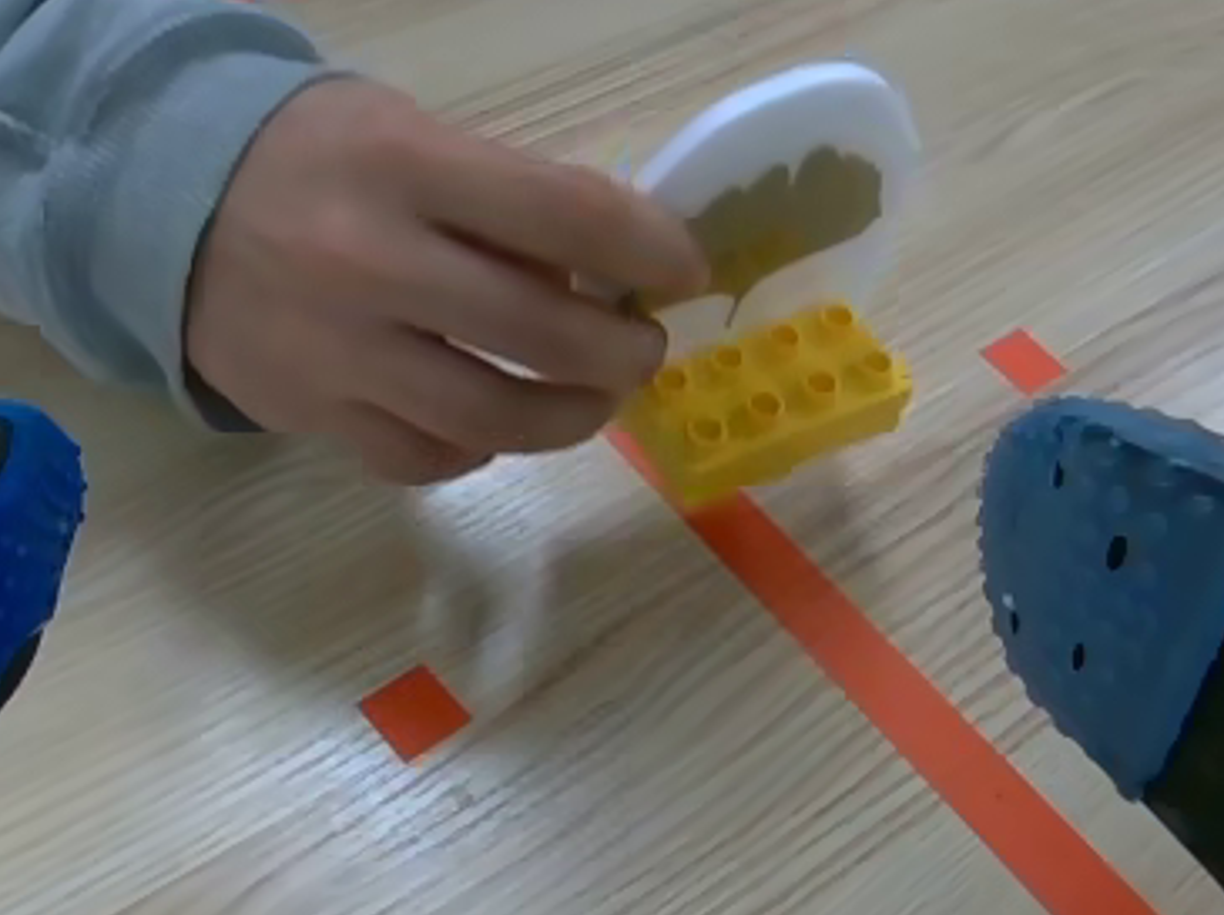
The width of the yellow toy block at pixel 806,387 is 3.7 cm.
The longest side of the yellow toy block at pixel 806,387 is approximately 6.5 cm.
